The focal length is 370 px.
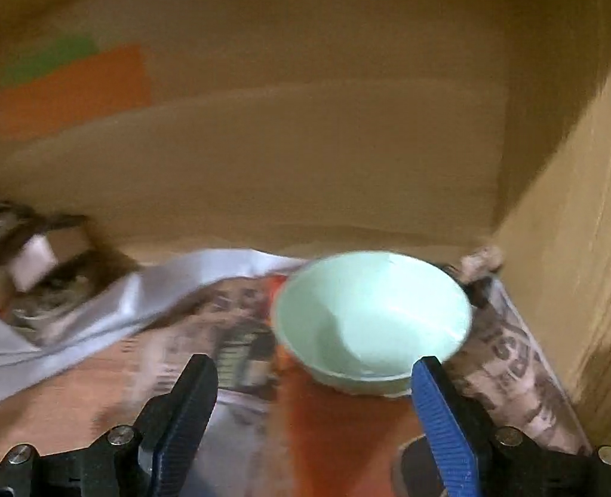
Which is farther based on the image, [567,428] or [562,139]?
[562,139]

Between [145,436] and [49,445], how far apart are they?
0.771 ft

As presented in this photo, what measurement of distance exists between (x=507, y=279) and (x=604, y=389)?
14.7cm

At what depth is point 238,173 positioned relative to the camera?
1.057ft

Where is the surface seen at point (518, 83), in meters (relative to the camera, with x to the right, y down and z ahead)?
(0.172, -0.139, 0.248)

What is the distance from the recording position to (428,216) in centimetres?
33.1

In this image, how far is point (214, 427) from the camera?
22.7cm

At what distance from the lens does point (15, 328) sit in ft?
0.966

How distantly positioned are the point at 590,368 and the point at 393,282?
0.568 feet

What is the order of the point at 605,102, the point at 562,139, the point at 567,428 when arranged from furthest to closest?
the point at 562,139 > the point at 567,428 > the point at 605,102

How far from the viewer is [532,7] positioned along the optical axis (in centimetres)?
20.0

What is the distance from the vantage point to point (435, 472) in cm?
17.9

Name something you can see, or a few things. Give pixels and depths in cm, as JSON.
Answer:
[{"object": "small pale-green ceramic bowl", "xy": [374, 322], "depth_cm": 29.6}]

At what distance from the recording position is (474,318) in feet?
0.977

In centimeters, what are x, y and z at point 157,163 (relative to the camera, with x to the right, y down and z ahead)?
(-13.5, -8.0, 31.8)

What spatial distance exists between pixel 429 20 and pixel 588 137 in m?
0.162

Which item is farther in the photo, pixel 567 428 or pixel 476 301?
pixel 476 301

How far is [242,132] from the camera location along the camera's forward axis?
305 mm
